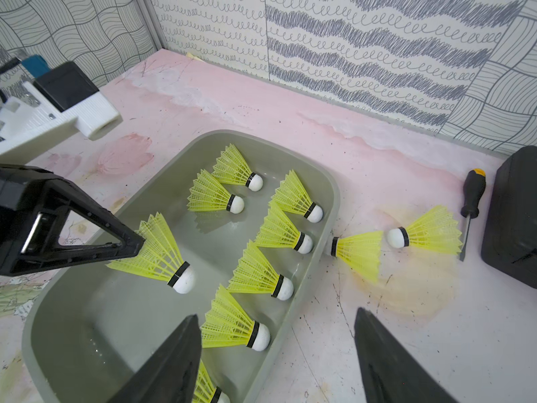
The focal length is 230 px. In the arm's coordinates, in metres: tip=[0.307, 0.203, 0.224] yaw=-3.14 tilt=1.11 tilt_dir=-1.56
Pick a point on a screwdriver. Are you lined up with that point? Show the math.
Screwdriver: pixel (471, 205)
Going straight down, the gripper lands at: (278, 355)
Offset right in the picture ≈ 0.289 m
Offset up in the picture ≈ 0.181 m
Picture right, in the arm's axes = (cos(yaw), sin(yaw)) = (cos(-3.14), sin(-3.14)) = (-1.000, -0.002)
Picture up, in the arm's axes = (-sin(yaw), cos(yaw)) = (0.002, -1.000)
Move = offset right * picture right + offset up * picture up = 0.289 * (-1.000, -0.002) + 0.181 * (0.002, -1.000) = (-0.289, -0.182) m
New position = tip + move = (0.307, 0.203) + (-0.289, -0.182) = (0.018, 0.021) m
Length of the move = sqrt((-0.289)^2 + (-0.182)^2) = 0.342 m
Lined up (within 0.02 m)? 0.342 >= 0.02, so no
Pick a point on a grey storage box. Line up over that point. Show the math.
Grey storage box: pixel (96, 314)
Going straight down, the gripper lands at: (278, 355)
Offset right in the picture ≈ -0.234 m
Offset up in the picture ≈ 0.042 m
Picture right, in the arm's axes = (cos(yaw), sin(yaw)) = (cos(-3.14), sin(-3.14)) = (-1.000, -0.002)
Picture up, in the arm's axes = (-sin(yaw), cos(yaw)) = (0.002, -1.000)
Move = offset right * picture right + offset up * picture up = -0.234 * (-1.000, -0.002) + 0.042 * (0.002, -1.000) = (0.234, -0.042) m
New position = tip + move = (0.307, 0.203) + (0.234, -0.042) = (0.541, 0.161) m
Length of the move = sqrt(0.234^2 + (-0.042)^2) = 0.238 m
Lined up before the move (within 0.02 m)? 0.238 >= 0.02, so no
